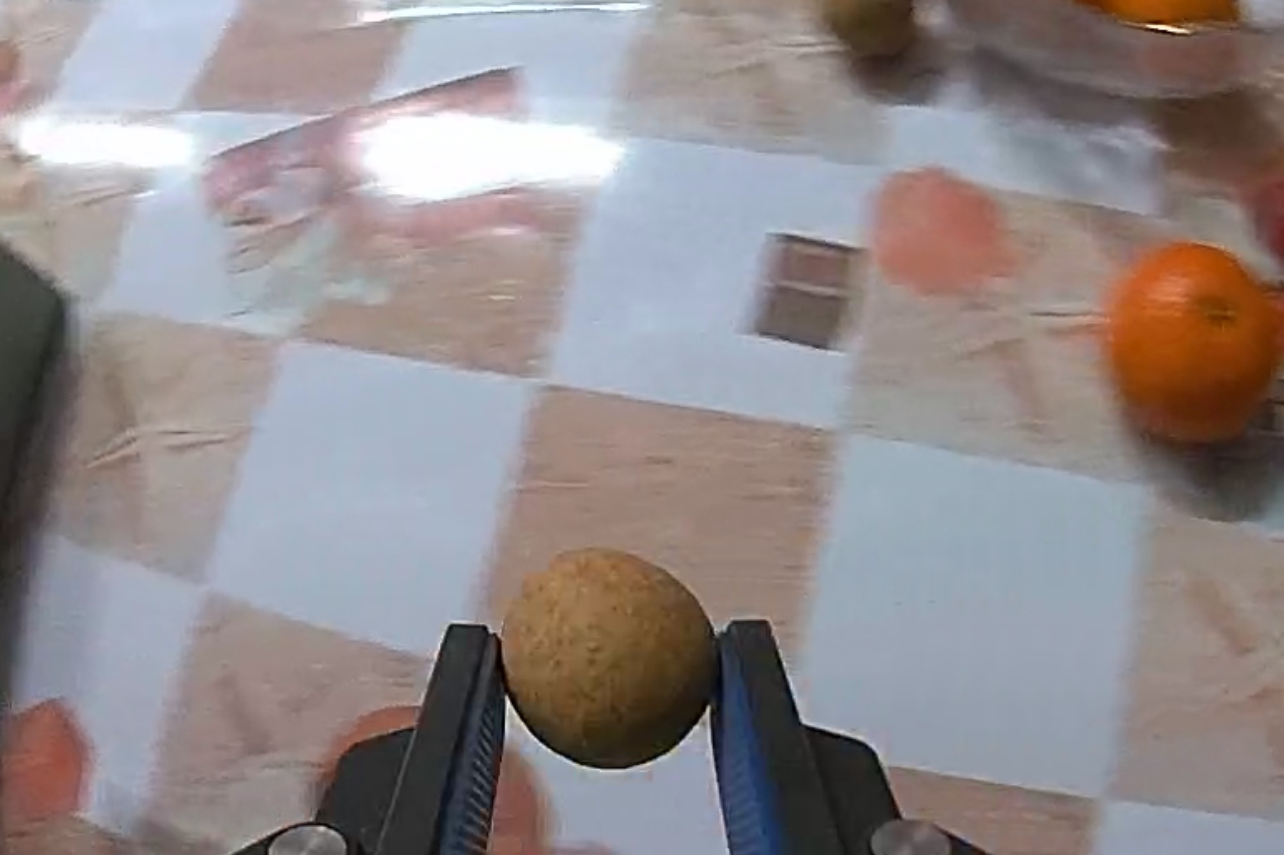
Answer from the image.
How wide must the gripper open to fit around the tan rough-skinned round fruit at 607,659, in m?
Roughly 0.024 m.
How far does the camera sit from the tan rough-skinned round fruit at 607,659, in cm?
Roughly 10.7 cm.
